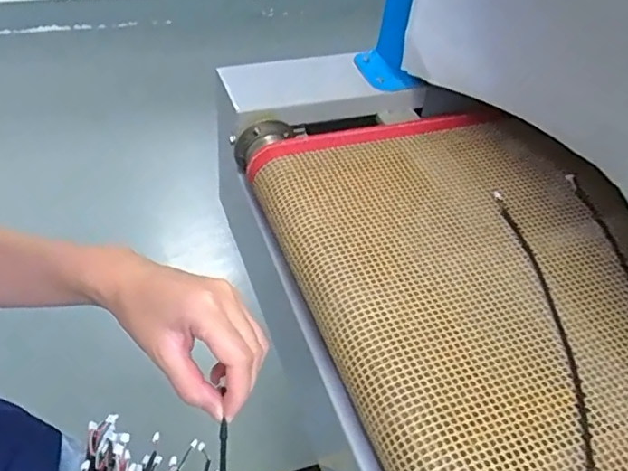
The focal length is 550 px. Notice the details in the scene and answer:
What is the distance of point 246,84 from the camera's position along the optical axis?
1.872 feet

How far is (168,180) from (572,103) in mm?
1735

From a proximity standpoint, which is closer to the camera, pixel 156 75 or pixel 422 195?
pixel 422 195

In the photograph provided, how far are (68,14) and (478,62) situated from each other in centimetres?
172.2

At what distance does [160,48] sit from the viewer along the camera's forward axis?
6.461 feet

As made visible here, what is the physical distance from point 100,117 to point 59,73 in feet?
0.61

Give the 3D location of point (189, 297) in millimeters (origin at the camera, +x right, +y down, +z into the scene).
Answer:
(-71, 35, 307)

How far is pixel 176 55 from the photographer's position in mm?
2001

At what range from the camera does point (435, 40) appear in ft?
1.96

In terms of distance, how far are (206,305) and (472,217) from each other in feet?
0.92

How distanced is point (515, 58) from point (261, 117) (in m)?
0.23

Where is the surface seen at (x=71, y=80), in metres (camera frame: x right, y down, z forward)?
(-0.832, -0.529, 1.866)

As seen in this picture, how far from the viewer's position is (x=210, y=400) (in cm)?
30.8

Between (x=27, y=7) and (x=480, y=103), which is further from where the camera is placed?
(x=27, y=7)

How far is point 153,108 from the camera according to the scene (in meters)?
1.95

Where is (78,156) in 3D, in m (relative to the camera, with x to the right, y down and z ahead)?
(-0.824, -0.275, 1.895)

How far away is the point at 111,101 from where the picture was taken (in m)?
1.91

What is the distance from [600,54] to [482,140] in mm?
241

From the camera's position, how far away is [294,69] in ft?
1.90

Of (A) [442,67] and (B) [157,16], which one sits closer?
(A) [442,67]

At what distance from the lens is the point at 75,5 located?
1.84 meters

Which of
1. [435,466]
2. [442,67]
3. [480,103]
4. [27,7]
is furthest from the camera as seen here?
[27,7]

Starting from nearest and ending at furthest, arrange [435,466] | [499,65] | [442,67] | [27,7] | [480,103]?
[435,466], [499,65], [480,103], [442,67], [27,7]
